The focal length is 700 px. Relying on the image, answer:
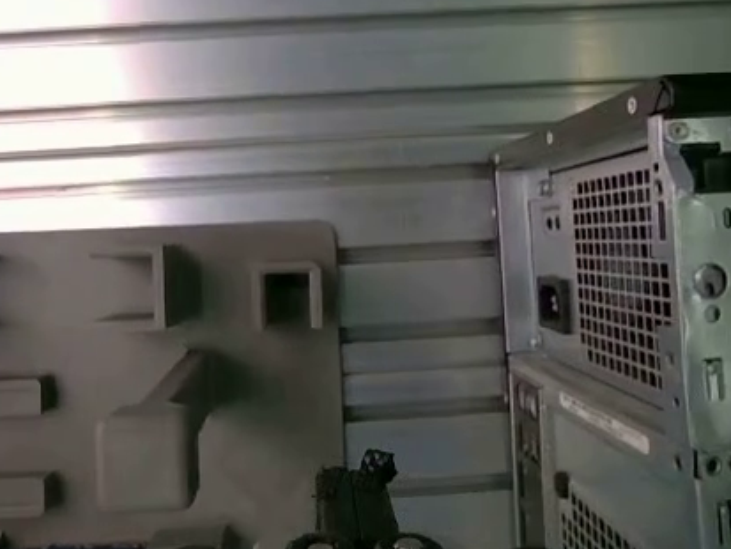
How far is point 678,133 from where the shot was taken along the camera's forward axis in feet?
0.652

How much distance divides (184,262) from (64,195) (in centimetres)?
7.1

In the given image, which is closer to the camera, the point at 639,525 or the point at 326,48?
the point at 639,525

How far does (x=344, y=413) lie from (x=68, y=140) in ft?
0.645

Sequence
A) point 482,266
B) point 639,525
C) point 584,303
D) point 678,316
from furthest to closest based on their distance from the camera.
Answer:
1. point 482,266
2. point 584,303
3. point 639,525
4. point 678,316

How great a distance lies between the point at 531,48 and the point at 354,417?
210 millimetres

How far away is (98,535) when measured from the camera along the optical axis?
1.128ft

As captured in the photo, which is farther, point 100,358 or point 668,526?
point 100,358

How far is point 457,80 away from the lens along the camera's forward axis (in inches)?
14.13

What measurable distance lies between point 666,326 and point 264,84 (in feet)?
0.740

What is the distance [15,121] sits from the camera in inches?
13.24

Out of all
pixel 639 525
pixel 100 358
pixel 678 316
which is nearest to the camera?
pixel 678 316

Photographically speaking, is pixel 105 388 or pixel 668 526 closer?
pixel 668 526

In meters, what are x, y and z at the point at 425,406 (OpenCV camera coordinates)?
(0.030, 0.067, 0.367)

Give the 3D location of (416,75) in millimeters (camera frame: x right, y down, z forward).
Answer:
(26, -102, 356)

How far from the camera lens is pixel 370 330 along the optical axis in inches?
14.31

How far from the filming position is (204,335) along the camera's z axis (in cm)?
34.5

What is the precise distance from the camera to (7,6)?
0.333 metres

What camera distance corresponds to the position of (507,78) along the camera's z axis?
0.362 metres

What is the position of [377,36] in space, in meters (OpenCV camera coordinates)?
(0.006, -0.122, 0.353)

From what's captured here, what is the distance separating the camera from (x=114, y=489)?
0.207 metres

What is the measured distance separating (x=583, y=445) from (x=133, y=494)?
163 millimetres

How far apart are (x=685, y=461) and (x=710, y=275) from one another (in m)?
0.051
